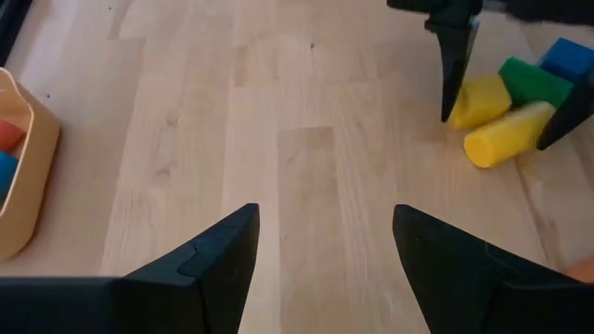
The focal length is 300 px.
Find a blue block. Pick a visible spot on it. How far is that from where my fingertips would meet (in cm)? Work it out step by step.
Where the fingertips would meet: at (327, 222), depth ≈ 11.0 cm
Blue block: at (569, 57), depth ≈ 23.1 cm
Forward = object depth - fingertip depth = 23.1 - 11.0 = 12.1 cm
Right of the fingertips ≈ 19.9 cm
Down from the fingertips ≈ -10.7 cm
Distance = √(forward² + right² + down²) = √(12.1² + 19.9² + (-10.7)²) = 25.6 cm
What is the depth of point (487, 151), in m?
0.212
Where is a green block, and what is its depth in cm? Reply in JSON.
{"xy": [535, 81], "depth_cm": 23.0}
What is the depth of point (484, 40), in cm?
28.1
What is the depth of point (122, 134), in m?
0.274
